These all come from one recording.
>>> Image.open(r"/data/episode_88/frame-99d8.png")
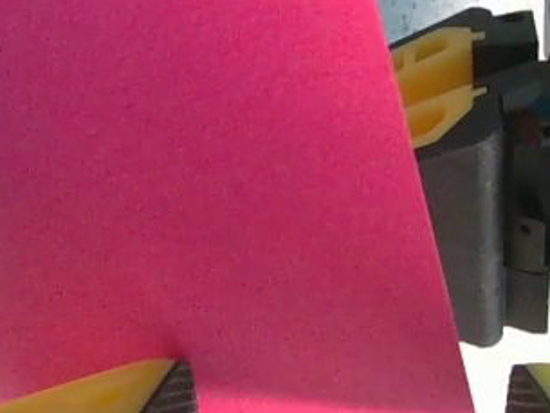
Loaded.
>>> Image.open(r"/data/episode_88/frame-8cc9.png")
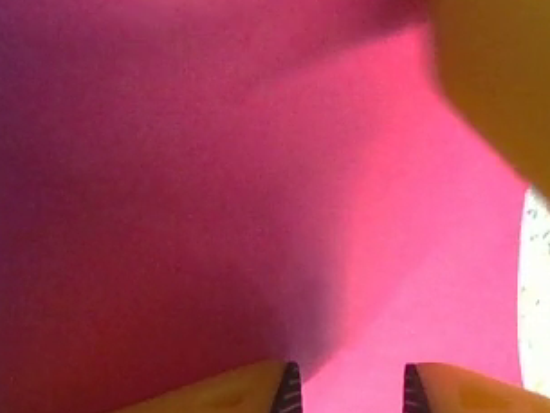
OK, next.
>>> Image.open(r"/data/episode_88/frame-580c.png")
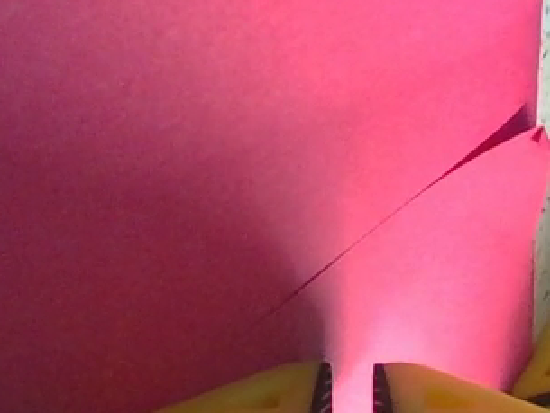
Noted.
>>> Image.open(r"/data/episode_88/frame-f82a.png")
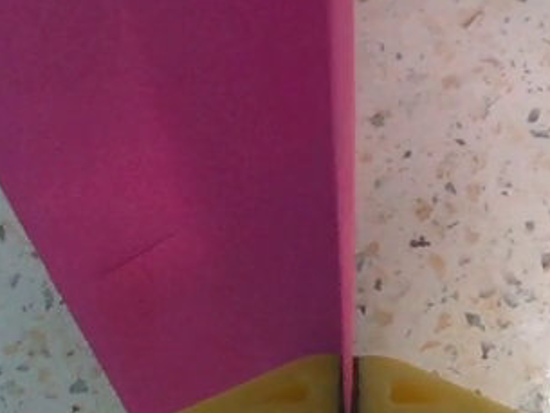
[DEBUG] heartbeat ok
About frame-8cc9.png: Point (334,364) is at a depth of 10.6 cm.
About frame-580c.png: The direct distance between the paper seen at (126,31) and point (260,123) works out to 1.8 cm.
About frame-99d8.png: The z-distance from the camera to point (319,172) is 8.2 cm.
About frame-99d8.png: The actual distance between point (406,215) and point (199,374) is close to 3.9 cm.
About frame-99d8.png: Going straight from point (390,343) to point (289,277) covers 1.7 cm.
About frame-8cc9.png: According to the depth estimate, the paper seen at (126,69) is 7.3 cm from the camera.
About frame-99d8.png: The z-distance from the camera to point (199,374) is 10.1 cm.
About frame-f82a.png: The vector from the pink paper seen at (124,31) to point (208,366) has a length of 5.4 cm.
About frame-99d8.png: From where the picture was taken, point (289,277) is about 9.0 cm away.
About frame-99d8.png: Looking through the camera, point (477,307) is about 15.8 cm away.
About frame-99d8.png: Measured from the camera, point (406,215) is 8.3 cm away.
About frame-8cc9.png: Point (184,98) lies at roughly 7.8 cm from the camera.
